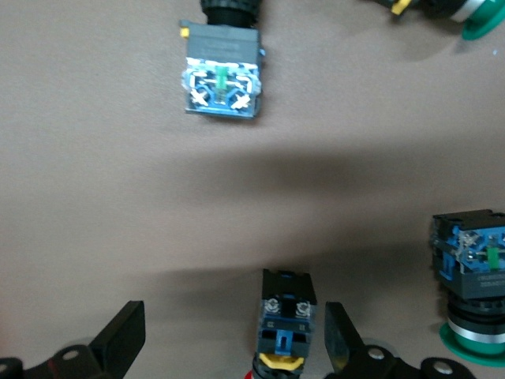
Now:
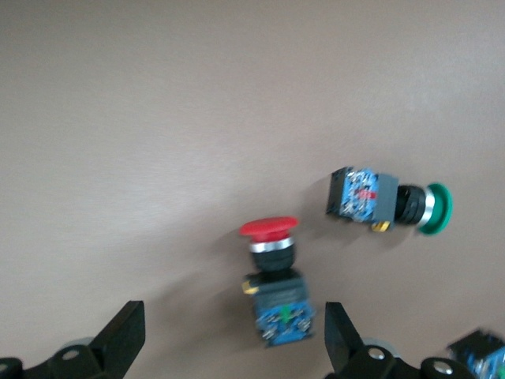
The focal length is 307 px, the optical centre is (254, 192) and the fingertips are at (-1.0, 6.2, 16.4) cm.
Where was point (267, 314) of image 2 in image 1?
[194, 69]
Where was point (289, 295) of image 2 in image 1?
[231, 50]
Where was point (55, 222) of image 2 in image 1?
out of view
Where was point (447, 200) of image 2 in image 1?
out of view
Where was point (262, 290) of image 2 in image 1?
[191, 33]
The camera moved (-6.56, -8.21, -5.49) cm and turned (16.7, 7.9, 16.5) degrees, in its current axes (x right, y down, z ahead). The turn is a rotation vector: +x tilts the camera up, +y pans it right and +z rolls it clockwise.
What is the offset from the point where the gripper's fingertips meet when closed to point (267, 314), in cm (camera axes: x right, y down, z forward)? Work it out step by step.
Match in image 1: (194, 69)
Lens distortion: small
Corrected for the turn = (194, 69) rotated by (-16.7, -7.9, -16.5) degrees = (134, 188)
Shift in x = 134 - 267 = -133 px
Pixels from centre = 134 - 254 = -120 px
Depth = (focal length × move right - pixels from centre × move ahead) / shift = (307 × (-6.56) - (-120) × (-5.49)) / (-133) = (-2013.92 - 658.8) / (-133) = -2672.72 / (-133) = 20.1 cm
Right of the camera = (x - centre x) × depth / focal length = (267 - 254) × 20.1 / 307 = 0.9 cm
Down from the camera = (y - centre y) × depth / focal length = (314 - 192) × 20.1 / 307 = 8.0 cm
Offset = (right, down, depth) - fingertips = (0.9, 8.0, 20.1) - (-1.0, 6.2, 16.4) = (1.9, 1.8, 3.7) cm
Is that point where the fingertips would close? no
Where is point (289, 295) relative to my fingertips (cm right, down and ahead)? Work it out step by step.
Match in image 1: (231, 50)
Lens distortion: small
Corrected for the turn = (231, 50) rotated by (-16.7, -7.9, -16.5) degrees = (166, 162)
Shift in y = 162 - 295 = -133 px
Pixels from centre = 162 - 192 = -30 px
Depth = (focal length × move down - pixels from centre × move ahead) / shift = (307 × (-8.21) - (-30) × (-5.49)) / (-133) = (-2520.47 - 164.7) / (-133) = -2685.17 / (-133) = 20.2 cm
Right of the camera = (x - centre x) × depth / focal length = (289 - 254) × 20.2 / 307 = 2.3 cm
Down from the camera = (y - centre y) × depth / focal length = (295 - 192) × 20.2 / 307 = 6.8 cm
Offset = (right, down, depth) - fingertips = (2.3, 6.8, 20.2) - (-1.0, 6.2, 16.4) = (3.3, 0.6, 3.8) cm
Is that point where the fingertips would close? no
